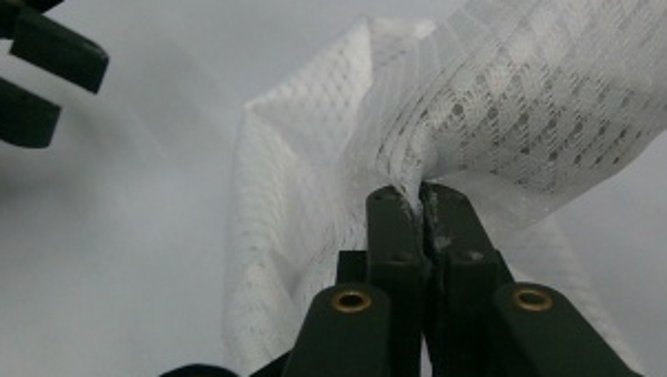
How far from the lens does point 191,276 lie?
232mm

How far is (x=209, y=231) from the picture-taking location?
244 millimetres

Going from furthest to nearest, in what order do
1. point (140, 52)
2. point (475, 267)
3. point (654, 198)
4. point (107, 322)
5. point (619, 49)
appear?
point (140, 52), point (107, 322), point (654, 198), point (619, 49), point (475, 267)

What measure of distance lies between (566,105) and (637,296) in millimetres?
106

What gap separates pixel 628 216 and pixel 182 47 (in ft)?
0.962

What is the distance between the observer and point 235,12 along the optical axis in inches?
13.86

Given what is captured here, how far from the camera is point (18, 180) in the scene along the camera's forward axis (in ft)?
1.020

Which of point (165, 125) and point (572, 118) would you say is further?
point (165, 125)

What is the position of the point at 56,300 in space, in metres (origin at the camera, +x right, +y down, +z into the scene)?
(-0.134, 0.055, 0.247)

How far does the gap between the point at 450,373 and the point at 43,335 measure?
226 millimetres

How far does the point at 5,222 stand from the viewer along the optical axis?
29.2 cm

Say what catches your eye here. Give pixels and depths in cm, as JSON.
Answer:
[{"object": "cloth", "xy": [535, 111], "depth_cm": 10.3}]

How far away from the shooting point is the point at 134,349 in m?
0.219

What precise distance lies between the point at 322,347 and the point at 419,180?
57mm

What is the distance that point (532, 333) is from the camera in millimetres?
61

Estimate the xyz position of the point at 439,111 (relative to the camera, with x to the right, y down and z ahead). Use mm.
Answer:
(23, -16, 101)

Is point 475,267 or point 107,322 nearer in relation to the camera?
point 475,267

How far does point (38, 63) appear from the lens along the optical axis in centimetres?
24.7
